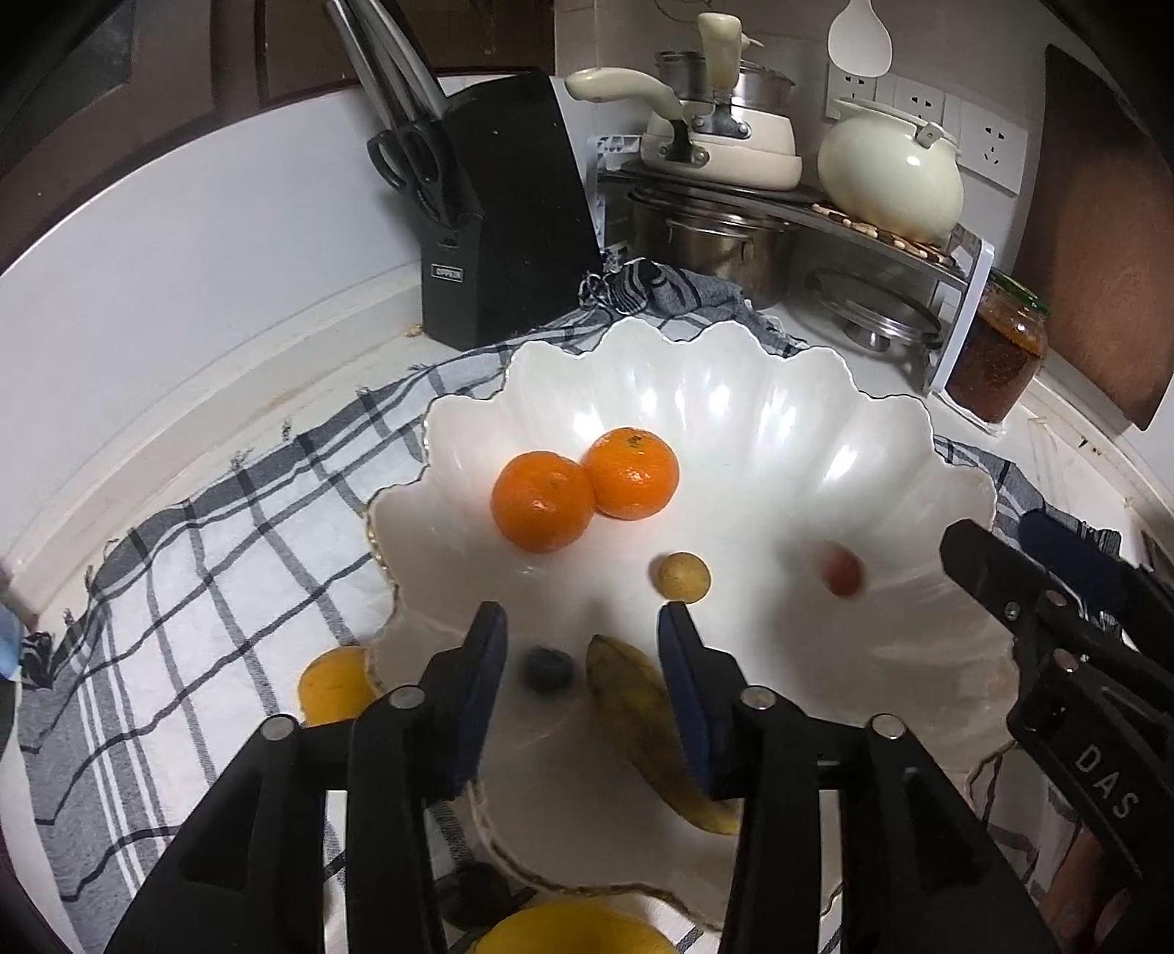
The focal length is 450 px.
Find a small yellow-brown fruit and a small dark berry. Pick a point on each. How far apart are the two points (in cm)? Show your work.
Small yellow-brown fruit: at (684, 577), depth ≈ 18.5 cm
Small dark berry: at (547, 668), depth ≈ 16.3 cm
Gap across the image ≈ 6.4 cm
Depth gap = 18.5 - 16.3 = 2.2 cm
Straight-line distance = sqrt(gap across the image^2 + depth gap^2) = sqrt(6.4^2 + 2.2^2) = 6.8 cm
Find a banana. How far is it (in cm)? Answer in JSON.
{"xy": [646, 726], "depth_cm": 13.3}
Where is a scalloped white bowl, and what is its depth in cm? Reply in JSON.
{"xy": [916, 433], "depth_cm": 20.2}
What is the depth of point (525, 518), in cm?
19.4
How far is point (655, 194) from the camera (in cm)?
38.1
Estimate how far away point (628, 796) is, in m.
0.13
